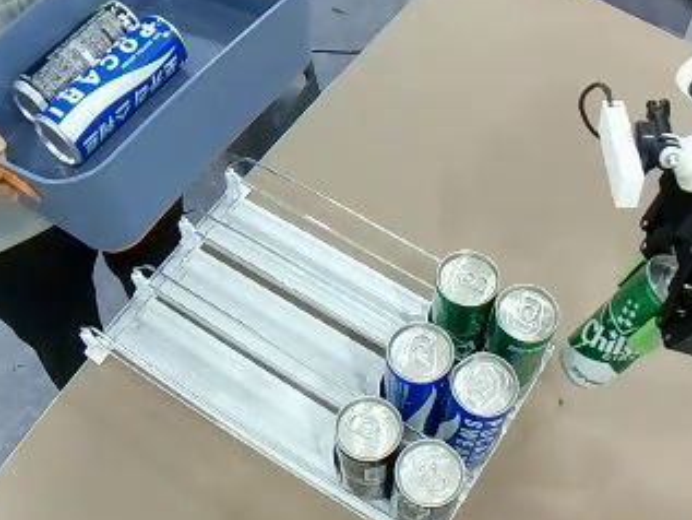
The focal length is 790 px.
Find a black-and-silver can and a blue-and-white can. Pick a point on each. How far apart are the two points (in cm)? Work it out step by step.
Black-and-silver can: pixel (370, 435), depth ≈ 58.1 cm
Blue-and-white can: pixel (481, 403), depth ≈ 57.4 cm
Offset across the image ≈ 8.6 cm
Depth offset = 58.1 - 57.4 = 0.7 cm
Distance = √(offset across the image² + depth offset²) = √(8.6² + 0.7²) = 8.6 cm
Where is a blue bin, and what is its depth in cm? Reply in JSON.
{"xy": [239, 3], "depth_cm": 66.0}
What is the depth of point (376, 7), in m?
2.274
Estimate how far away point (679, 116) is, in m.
0.895
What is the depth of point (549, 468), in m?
0.701
